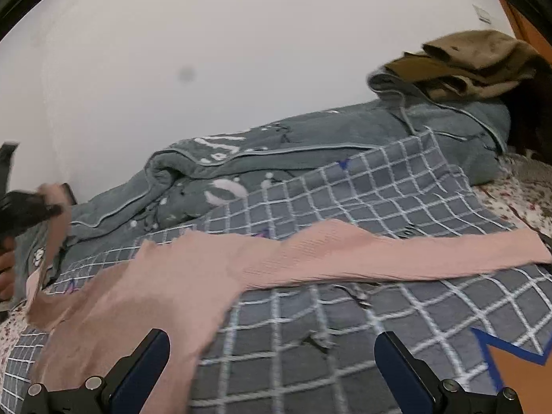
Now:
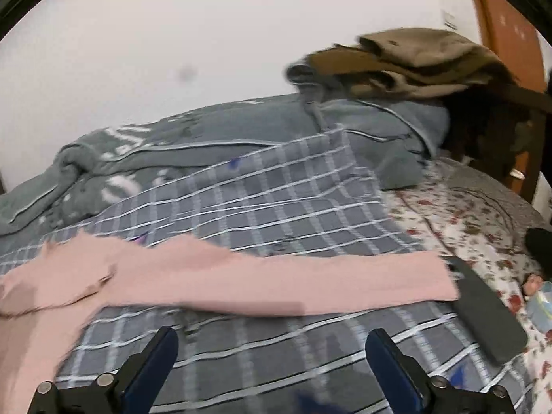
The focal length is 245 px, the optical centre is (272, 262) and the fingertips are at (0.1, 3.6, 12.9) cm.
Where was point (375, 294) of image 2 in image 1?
[497, 260]
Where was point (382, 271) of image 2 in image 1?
[498, 244]
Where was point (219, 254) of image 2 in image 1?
[367, 236]
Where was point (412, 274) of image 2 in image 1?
[518, 245]
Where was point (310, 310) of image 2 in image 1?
[457, 273]
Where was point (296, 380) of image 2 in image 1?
[469, 323]
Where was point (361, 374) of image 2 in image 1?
[510, 313]
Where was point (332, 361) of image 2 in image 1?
[489, 306]
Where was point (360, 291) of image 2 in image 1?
[486, 258]
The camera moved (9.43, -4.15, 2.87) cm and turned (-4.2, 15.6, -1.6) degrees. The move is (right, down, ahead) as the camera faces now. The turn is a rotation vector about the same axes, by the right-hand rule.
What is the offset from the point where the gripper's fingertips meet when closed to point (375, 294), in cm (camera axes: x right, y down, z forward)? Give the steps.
Same point in image 1: (497, 260)
Lens distortion: large, but it has little effect on this depth
With the camera's turn undone = (497, 260) rotated by (4.2, -15.6, 1.6) degrees = (397, 248)
Parallax in y = 248 − 294 = -46 px
Pixels from centre = 248 − 262 = -14 px
Depth = (focal length × move down − pixels from centre × move ahead) / parallax = (245 × (-4.15) − (-14) × 2.87) / (-46) = (-1016.75 − (-40.18)) / (-46) = -976.57 / (-46) = 21.2 cm
Right of the camera ≈ 9.6 cm
Down from the camera ≈ 2.9 cm
From the fingertips = (right, down, depth) − fingertips = (9.6, 2.9, 21.2) − (0.1, 3.6, 12.9) = (9.5, -0.7, 8.3) cm
Would closing now pinch that exact spot? no
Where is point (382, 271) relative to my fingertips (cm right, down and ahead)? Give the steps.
Same point in image 1: (498, 244)
Lens distortion: too large to triangulate
Depth ≈ 23.1 cm
Right of the camera ≈ 11.2 cm
Down from the camera ≈ 0.9 cm
From the fingertips = (right, down, depth) − fingertips = (11.2, 0.9, 23.1) − (0.1, 3.6, 12.9) = (11.1, -2.7, 10.2) cm
Would closing now pinch that exact spot? no
